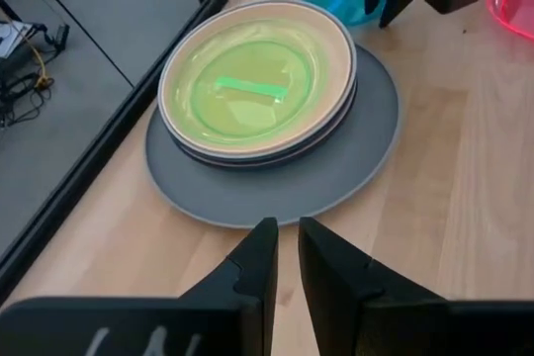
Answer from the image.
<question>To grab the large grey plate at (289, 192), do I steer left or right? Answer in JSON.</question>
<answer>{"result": "right"}</answer>
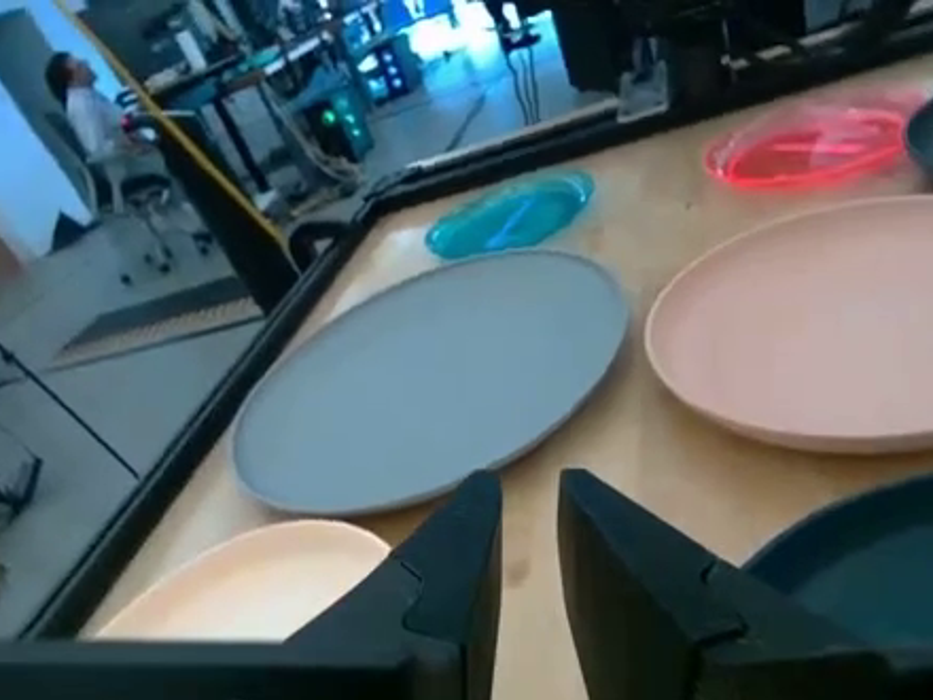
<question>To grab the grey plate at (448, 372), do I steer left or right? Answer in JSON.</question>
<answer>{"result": "left"}</answer>
